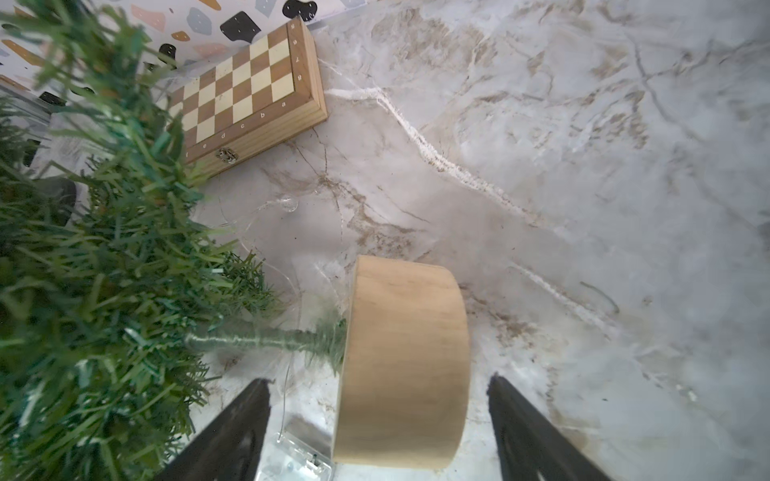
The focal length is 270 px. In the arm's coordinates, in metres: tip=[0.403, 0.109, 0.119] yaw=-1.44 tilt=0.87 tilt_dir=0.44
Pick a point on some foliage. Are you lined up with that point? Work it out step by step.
Foliage: at (113, 283)
Spot straight below the gripper: (385, 390)
Error right in the picture ~ -0.099 m
Error up in the picture ~ 0.034 m
Picture right, in the arm's axes = (cos(yaw), sin(yaw)) = (cos(-1.44), sin(-1.44)) = (0.130, -0.991)
Picture up, in the arm's axes = (-sin(yaw), cos(yaw)) = (0.991, 0.130)
Move = error right * picture right + error up * picture up = -0.099 * (0.130, -0.991) + 0.034 * (0.991, 0.130) = (0.021, 0.103) m
Target = tip + move = (0.403, 0.109) + (0.021, 0.103) = (0.424, 0.212) m
Distance to move = sqrt(0.021**2 + 0.103**2) = 0.105 m
Lined up (within 0.02 m)? 0.105 >= 0.02, so no
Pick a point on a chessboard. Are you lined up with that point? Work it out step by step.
Chessboard: at (255, 101)
Spot straight below the gripper: (385, 390)
Error right in the picture ~ -0.166 m
Error up in the picture ~ 0.240 m
Picture right, in the arm's axes = (cos(yaw), sin(yaw)) = (cos(-1.44), sin(-1.44)) = (0.130, -0.991)
Picture up, in the arm's axes = (-sin(yaw), cos(yaw)) = (0.991, 0.130)
Move = error right * picture right + error up * picture up = -0.166 * (0.130, -0.991) + 0.240 * (0.991, 0.130) = (0.216, 0.196) m
Target = tip + move = (0.403, 0.109) + (0.216, 0.196) = (0.619, 0.305) m
Distance to move = sqrt(0.216**2 + 0.196**2) = 0.292 m
Lined up (within 0.02 m)? 0.292 >= 0.02, so no
